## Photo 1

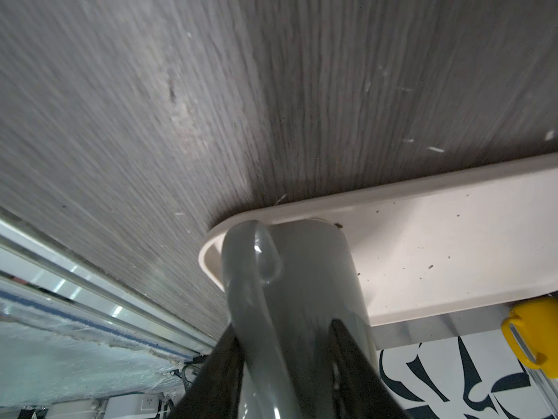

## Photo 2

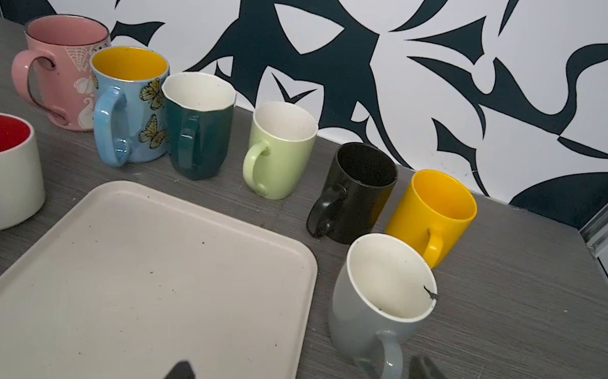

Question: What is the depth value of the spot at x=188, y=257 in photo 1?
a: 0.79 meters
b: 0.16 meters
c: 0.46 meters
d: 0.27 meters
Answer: b

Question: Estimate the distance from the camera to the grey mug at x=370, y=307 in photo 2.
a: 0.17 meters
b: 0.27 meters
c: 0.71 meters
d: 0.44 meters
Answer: b

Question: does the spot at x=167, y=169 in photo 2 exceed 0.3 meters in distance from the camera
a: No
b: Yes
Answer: b

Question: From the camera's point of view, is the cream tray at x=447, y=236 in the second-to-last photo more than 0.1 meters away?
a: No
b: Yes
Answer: b

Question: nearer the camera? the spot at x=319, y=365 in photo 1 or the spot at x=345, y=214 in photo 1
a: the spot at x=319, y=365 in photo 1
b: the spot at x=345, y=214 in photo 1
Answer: a

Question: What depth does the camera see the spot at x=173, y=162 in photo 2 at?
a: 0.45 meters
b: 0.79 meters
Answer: a

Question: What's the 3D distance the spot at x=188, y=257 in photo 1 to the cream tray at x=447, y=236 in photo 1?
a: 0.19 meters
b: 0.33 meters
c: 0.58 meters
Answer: a

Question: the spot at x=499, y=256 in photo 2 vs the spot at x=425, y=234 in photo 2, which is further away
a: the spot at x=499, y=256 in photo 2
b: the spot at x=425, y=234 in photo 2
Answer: a

